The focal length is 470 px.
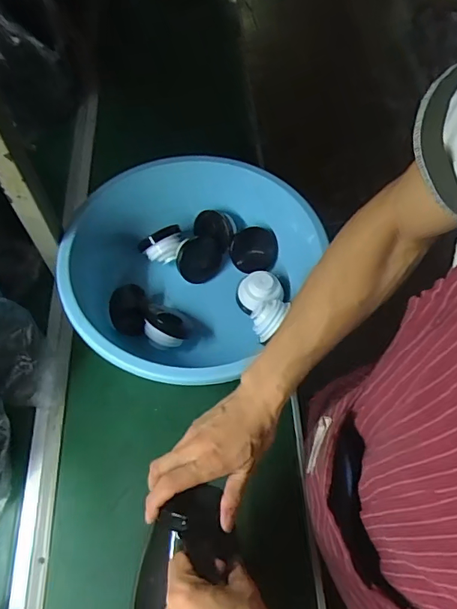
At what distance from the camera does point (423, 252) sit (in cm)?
41.0

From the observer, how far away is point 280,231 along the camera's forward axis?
0.742 meters

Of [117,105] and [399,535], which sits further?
[117,105]

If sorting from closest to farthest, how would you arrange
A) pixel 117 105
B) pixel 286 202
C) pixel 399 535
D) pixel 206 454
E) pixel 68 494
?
pixel 399 535
pixel 206 454
pixel 68 494
pixel 286 202
pixel 117 105

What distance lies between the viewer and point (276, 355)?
463mm

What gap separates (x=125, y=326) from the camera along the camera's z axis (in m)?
0.699

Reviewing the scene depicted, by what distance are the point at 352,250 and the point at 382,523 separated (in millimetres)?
231

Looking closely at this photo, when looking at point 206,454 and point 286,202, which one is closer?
point 206,454

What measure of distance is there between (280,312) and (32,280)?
1.314 feet

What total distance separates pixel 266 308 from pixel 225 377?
0.155 m

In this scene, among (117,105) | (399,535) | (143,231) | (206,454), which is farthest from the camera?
(117,105)

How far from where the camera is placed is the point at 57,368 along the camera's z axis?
662mm

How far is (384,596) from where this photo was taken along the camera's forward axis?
0.397 meters

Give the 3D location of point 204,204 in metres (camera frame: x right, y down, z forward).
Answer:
(-0.039, -0.162, 0.761)

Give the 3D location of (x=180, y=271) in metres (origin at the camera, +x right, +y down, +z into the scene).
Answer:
(-0.077, -0.054, 0.764)

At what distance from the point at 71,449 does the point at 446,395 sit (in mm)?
523

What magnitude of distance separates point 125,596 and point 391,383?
0.444m

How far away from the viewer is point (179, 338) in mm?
671

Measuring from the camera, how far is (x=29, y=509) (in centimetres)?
61.7

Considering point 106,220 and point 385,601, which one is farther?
point 106,220

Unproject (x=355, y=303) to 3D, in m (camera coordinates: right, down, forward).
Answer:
(0.114, -0.001, 0.424)

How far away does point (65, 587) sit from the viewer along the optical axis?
0.572m

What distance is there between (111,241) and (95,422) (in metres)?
0.282
